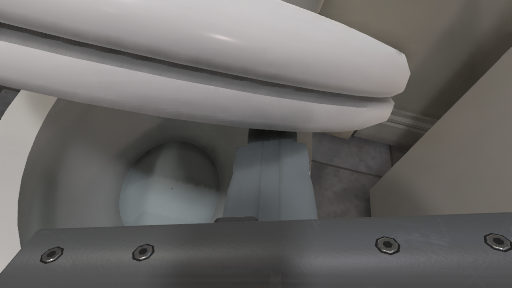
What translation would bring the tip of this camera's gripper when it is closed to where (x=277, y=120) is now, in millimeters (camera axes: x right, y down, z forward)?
(-1, -2, -52)

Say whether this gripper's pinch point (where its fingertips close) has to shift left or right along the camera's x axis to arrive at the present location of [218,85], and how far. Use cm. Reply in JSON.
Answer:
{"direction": "left", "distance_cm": 1.9}

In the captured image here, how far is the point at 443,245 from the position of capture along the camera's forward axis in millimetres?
67

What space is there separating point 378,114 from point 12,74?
5.44 inches

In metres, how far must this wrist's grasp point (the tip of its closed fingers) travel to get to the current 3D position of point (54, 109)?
0.337

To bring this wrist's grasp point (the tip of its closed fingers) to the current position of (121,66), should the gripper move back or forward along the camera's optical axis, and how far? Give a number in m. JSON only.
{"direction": "back", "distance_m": 0.075}

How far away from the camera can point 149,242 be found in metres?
0.075

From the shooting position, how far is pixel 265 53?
9.7 cm

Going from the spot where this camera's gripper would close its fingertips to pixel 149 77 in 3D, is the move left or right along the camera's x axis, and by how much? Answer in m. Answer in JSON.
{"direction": "left", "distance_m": 0.037}

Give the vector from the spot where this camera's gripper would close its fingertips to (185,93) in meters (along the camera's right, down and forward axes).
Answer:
(-0.028, -0.008, -0.069)

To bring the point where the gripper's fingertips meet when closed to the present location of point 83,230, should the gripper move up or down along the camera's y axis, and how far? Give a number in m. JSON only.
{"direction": "down", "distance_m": 0.026}

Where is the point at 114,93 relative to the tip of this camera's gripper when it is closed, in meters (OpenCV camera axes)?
(-0.046, -0.007, -0.074)

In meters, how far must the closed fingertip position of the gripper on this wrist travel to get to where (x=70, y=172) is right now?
0.371

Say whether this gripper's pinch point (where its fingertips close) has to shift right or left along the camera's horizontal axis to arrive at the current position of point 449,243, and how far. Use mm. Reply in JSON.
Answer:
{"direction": "right", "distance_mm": 30}

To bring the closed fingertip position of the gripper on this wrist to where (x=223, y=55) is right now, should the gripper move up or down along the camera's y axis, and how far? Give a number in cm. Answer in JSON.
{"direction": "up", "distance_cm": 1.8}

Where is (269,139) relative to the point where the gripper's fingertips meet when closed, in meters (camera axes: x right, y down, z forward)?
(-0.003, 0.004, -0.027)

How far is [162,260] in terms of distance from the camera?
7.0 cm

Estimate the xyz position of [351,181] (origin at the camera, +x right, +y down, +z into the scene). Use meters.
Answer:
(0.255, 0.100, 0.916)
